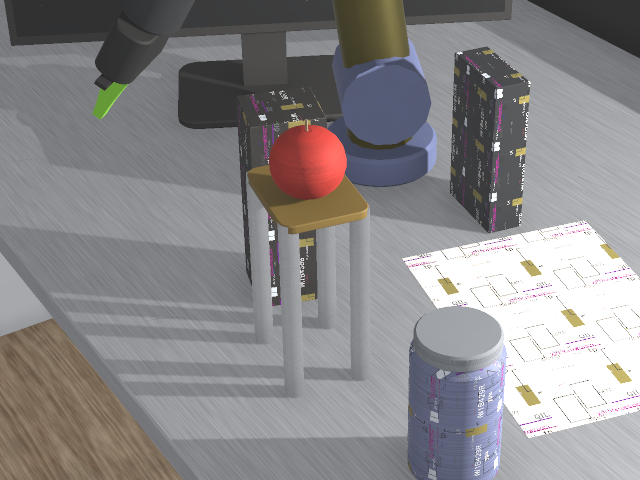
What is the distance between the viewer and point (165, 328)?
4.416ft

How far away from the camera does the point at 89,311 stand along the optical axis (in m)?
1.372

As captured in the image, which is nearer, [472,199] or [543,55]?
[472,199]

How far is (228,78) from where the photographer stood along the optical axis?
177.4cm

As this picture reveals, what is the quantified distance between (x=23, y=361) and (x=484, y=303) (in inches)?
52.98

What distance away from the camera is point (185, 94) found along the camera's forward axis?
1.739 meters

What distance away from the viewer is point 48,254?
1459mm

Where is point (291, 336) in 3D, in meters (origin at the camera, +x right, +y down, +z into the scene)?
(-0.025, 0.084, 1.216)

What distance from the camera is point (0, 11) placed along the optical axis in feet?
6.532

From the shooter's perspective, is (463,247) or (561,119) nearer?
(463,247)

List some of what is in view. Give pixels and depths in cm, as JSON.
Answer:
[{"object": "monitor", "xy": [260, 42], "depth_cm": 172.5}]

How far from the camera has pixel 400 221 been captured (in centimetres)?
149.9

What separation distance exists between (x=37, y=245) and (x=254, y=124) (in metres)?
0.335

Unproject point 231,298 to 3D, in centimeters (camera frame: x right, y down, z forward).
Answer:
(-8.8, 5.8, 138.6)

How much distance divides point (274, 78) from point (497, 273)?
47.7cm

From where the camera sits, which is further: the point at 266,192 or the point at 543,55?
the point at 543,55

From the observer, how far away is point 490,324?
1104mm

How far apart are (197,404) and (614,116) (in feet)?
2.315
